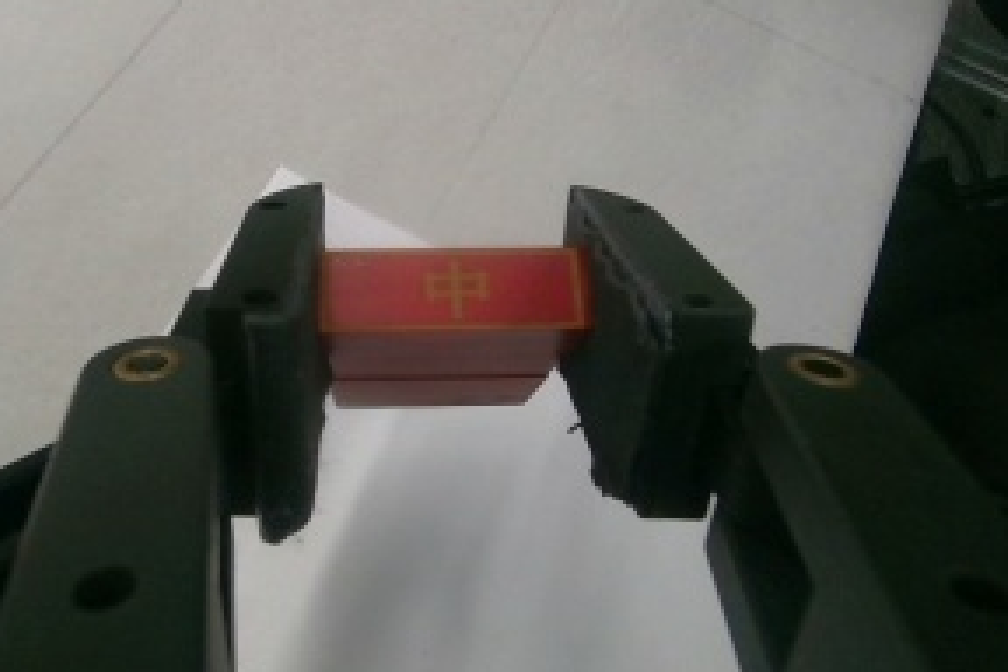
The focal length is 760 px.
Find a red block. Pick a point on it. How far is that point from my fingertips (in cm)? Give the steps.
Where the fingertips would meet: at (425, 289), depth: about 10.8 cm
Red block: at (449, 323), depth: about 8.3 cm
Ahead = object depth - fingertip depth = 8.3 - 10.8 = -2.5 cm
Right of the fingertips: about 0.2 cm
Down from the fingertips: about 0.5 cm
Straight-line distance = sqrt(ahead^2 + right^2 + down^2) = sqrt((-2.5)^2 + 0.2^2 + 0.5^2) = 2.6 cm
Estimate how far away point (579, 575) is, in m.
0.161
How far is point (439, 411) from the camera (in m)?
0.172
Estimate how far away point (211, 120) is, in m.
0.196
